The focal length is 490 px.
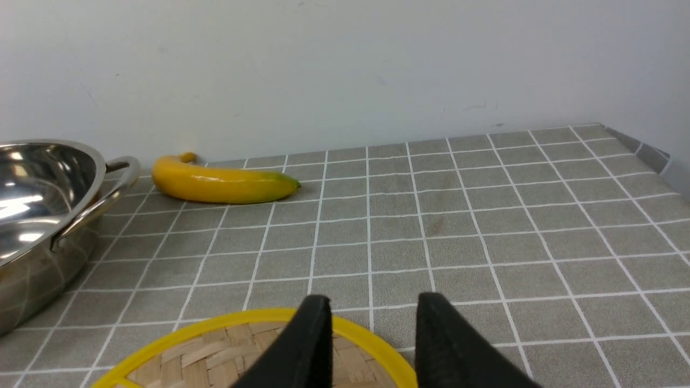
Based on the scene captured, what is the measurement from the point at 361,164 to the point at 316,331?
18.28 inches

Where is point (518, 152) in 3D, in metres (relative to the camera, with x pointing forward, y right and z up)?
(0.541, 0.180, 0.055)

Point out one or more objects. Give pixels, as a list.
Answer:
- lid (259, 351)

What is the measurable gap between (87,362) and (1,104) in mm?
380

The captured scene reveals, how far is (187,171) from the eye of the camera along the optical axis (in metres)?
0.502

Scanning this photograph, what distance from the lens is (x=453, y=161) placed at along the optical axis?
0.538 m

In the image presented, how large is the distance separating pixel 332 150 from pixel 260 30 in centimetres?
15.9

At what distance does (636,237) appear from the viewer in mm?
395

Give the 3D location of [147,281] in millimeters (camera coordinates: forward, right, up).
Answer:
(408, -173, -65)

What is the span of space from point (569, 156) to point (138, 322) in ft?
1.448

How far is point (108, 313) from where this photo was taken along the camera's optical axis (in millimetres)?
379

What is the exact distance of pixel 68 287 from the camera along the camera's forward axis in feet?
1.353

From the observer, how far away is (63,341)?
14.00 inches

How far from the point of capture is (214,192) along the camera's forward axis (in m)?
0.490

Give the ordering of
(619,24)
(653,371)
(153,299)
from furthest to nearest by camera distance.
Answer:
(619,24) > (153,299) > (653,371)

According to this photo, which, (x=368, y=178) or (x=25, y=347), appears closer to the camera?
(x=25, y=347)

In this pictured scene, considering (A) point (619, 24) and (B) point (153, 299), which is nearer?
(B) point (153, 299)

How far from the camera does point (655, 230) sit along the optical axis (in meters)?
0.401
